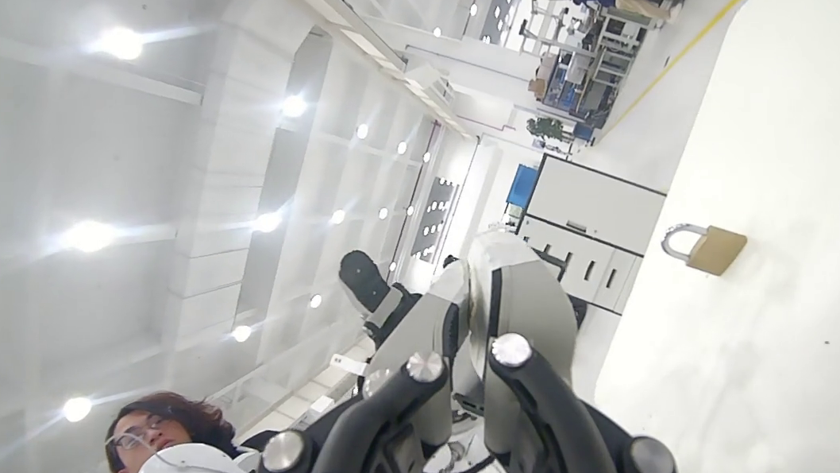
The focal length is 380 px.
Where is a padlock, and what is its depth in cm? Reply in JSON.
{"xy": [718, 246], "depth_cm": 35.2}
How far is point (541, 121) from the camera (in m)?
6.740
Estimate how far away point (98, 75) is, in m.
2.615
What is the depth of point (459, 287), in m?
0.135
